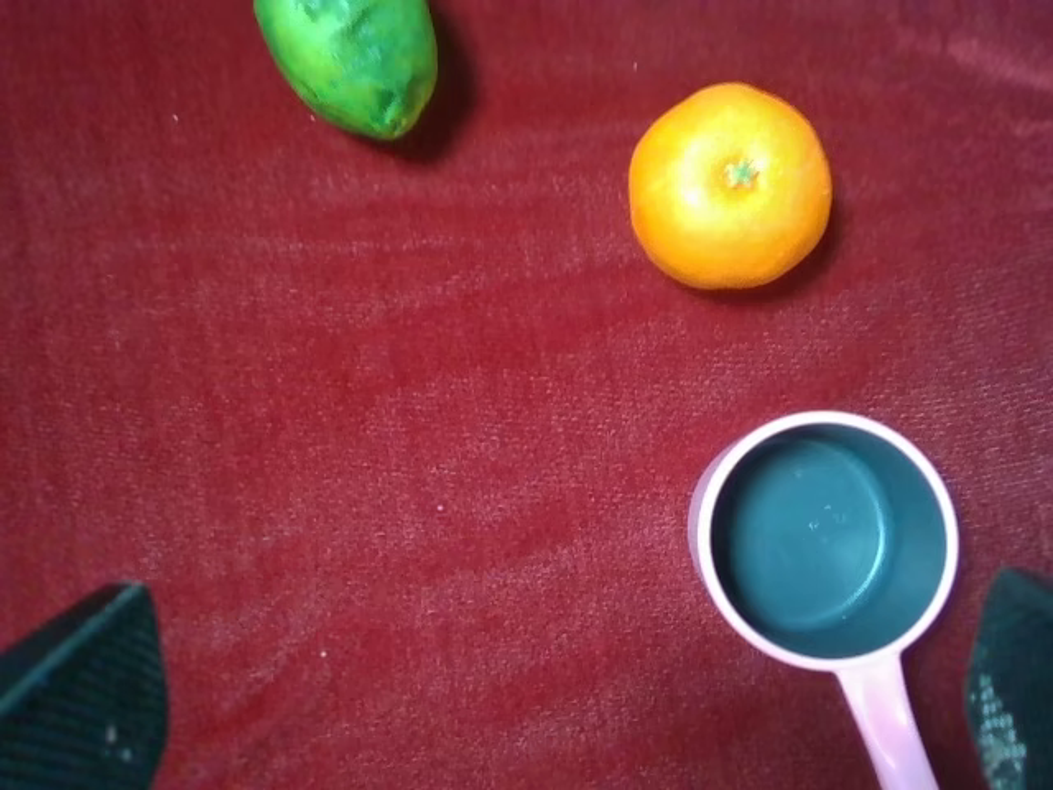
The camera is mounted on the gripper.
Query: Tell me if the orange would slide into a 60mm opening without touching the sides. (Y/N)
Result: N
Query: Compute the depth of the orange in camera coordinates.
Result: 351mm
